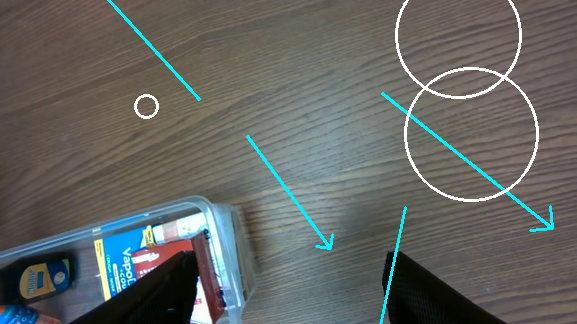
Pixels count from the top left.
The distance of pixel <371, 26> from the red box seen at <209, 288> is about 13.4 in.
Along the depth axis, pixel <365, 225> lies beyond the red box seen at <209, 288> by 1.8 in.
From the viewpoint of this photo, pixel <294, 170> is 13.8 in away.
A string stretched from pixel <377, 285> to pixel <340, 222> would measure 3.1 in.
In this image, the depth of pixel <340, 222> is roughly 13.2 in.
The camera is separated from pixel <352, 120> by 13.5 in.
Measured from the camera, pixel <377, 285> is 12.7 in away.
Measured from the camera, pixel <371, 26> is 13.7 in away.
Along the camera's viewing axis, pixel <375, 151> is 13.2 in out.
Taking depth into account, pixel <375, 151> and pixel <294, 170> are 3.8 in apart.
